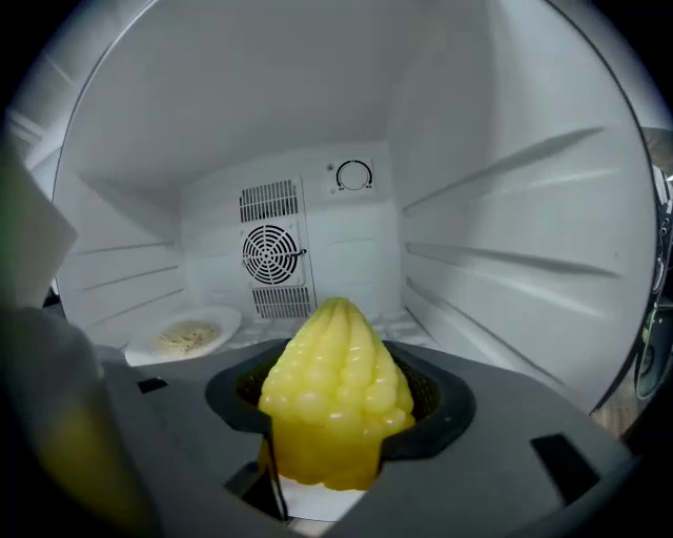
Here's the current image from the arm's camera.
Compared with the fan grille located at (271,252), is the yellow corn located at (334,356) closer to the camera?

yep

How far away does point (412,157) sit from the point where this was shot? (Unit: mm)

120 mm

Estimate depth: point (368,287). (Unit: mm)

206 mm

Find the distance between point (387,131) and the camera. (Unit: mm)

146 mm

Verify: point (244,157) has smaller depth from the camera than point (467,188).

nope

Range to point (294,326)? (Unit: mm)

194 mm

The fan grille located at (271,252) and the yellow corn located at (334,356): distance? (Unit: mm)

166 mm

